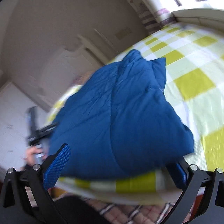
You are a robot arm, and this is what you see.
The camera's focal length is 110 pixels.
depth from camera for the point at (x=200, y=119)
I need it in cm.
That's 9.4 centimeters.
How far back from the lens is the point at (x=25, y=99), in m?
Looks like 1.944 meters.
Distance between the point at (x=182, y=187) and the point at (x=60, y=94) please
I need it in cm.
That's roughly 199.7 centimeters.
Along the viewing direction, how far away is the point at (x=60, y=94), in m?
The point at (x=60, y=94) sits about 1.758 meters away.
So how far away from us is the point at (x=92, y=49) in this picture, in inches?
The point at (x=92, y=49) sits about 44.6 inches away.
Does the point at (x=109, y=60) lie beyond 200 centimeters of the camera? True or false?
False
